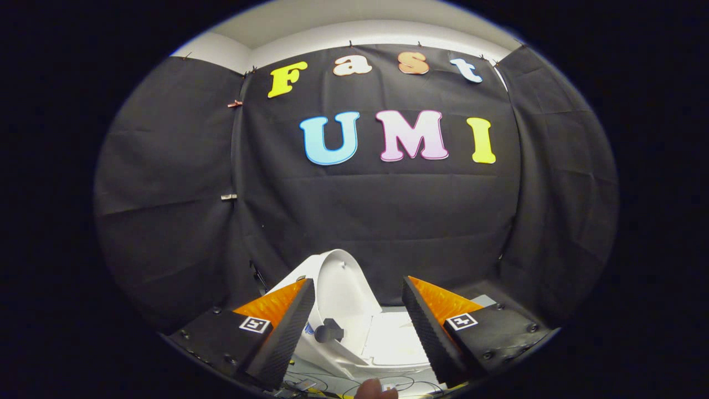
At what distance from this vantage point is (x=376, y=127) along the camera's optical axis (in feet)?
2.808

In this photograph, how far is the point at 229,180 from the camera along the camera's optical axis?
0.906m

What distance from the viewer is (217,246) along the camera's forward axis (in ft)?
2.543

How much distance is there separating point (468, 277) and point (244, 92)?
7.293 feet

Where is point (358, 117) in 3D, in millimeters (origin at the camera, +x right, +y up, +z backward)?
(-4, 542, -858)

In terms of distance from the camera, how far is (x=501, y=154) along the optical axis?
0.791 m

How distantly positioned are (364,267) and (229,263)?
2.708ft

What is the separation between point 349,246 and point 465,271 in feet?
2.490

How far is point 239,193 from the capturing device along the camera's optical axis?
952 millimetres

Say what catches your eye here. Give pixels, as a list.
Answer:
- person (375, 389)
- small white toilet (382, 349)

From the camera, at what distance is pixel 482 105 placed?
0.745 metres

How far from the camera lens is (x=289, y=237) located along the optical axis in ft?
3.317

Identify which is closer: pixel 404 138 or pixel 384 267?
pixel 404 138

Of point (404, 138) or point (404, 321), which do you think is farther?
point (404, 138)

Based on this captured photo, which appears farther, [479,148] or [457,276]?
[457,276]

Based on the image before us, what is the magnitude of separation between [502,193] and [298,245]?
1271mm

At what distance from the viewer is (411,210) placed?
0.895 metres

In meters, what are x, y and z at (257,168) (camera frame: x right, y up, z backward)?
(-0.616, 0.267, -0.952)
